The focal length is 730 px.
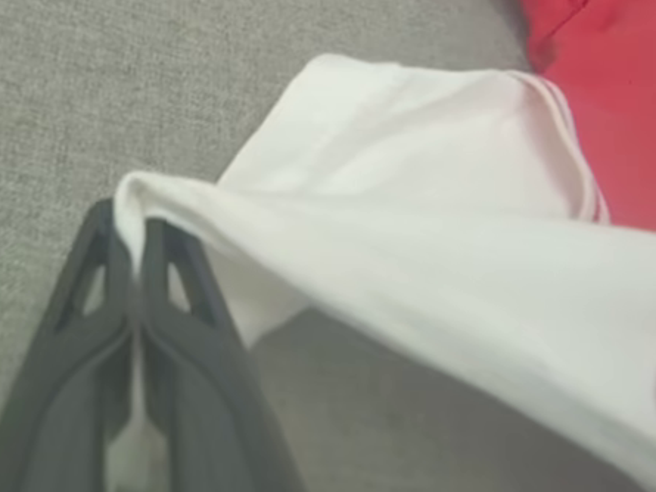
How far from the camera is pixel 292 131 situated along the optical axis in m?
0.19

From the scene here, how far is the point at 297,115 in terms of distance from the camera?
0.19m

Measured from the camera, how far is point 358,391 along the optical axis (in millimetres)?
142

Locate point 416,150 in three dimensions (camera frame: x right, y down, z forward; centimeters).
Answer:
(2.3, -2.6, 20.2)

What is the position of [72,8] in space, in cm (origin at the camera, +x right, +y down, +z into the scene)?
(-6.7, -6.3, 17.8)

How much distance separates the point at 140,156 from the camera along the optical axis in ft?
0.52

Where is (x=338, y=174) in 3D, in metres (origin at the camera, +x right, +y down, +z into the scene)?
(0.002, -0.018, 0.185)

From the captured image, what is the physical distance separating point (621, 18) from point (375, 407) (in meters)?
0.22

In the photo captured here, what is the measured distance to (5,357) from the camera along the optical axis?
0.399 ft

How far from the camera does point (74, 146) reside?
0.15 meters

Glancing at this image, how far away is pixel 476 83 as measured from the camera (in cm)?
22.4

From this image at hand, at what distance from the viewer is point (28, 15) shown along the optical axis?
170 mm

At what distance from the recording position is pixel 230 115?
7.11 inches

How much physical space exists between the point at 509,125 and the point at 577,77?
54mm
